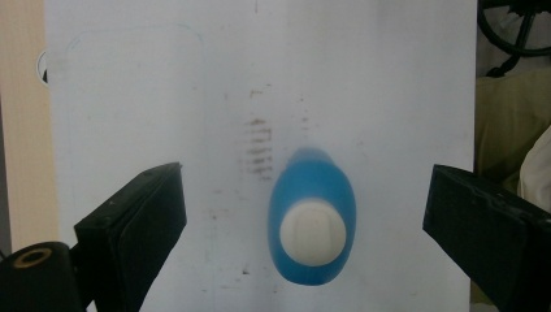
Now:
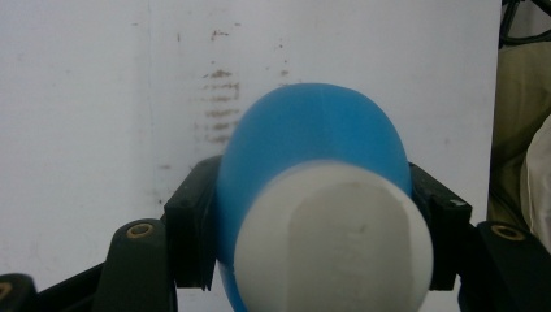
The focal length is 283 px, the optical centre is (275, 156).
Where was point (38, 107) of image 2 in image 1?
[128, 149]
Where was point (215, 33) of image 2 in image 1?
[252, 92]
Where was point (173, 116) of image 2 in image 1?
[223, 154]
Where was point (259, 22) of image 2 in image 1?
[285, 83]
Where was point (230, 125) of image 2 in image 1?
[265, 159]
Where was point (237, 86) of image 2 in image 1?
[269, 130]
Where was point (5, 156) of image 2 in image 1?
[106, 185]
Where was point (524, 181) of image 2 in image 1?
[521, 194]
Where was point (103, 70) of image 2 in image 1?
[172, 122]
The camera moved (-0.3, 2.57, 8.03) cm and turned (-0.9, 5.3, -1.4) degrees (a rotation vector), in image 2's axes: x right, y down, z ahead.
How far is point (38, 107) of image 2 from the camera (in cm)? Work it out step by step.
Match in image 1: (128, 149)
Lens distortion: small
With the camera's turn undone = (128, 149) rotated by (0.9, -5.3, 1.4) degrees = (93, 140)
Disparity in x = 93 - 38 = 55 px
Pixels from centre = 93 - 275 = -182 px
Depth = (focal length * move right - pixels from centre * move ahead) / disparity = (283 * (-0.3) - (-182) * 8.03) / 55 = (-84.9 - (-1461.46)) / 55 = 1376.56 / 55 = 25.0 cm
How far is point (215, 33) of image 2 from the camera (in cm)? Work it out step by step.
Match in image 1: (252, 92)
Lens distortion: small
With the camera's turn undone = (252, 92) rotated by (0.9, -5.3, 1.4) degrees = (227, 86)
Disparity in y = 86 - 33 = 53 px
Pixels from centre = 86 - 156 = -70 px
Depth = (focal length * move down - pixels from centre * move ahead) / disparity = (283 * 2.57 - (-70) * 8.03) / 53 = (727.31 - (-562.1)) / 53 = 1289.41 / 53 = 24.3 cm
